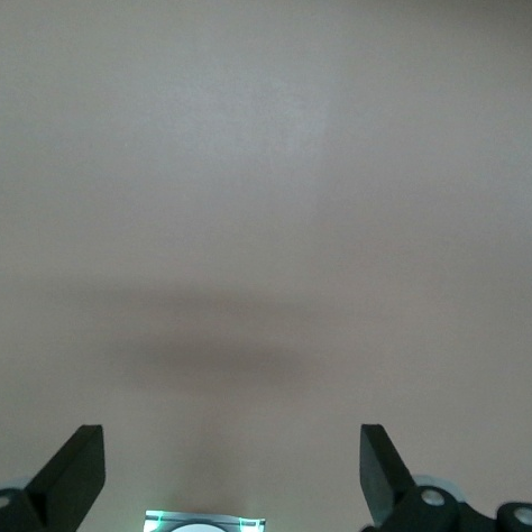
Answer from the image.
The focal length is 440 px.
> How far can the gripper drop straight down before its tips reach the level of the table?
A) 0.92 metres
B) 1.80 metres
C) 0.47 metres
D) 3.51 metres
C) 0.47 metres
